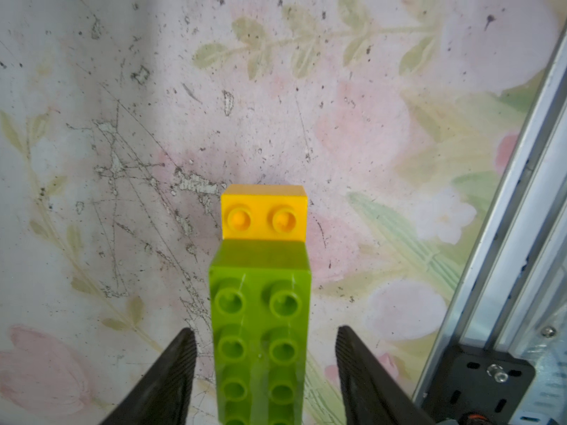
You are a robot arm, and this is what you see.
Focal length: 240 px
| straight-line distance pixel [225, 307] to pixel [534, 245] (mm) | 244 |
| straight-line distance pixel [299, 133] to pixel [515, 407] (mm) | 281 |
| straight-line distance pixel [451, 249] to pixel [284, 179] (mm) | 142 |
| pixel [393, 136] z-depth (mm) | 174 |
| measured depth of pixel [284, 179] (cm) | 18 |
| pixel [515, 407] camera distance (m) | 0.22 |
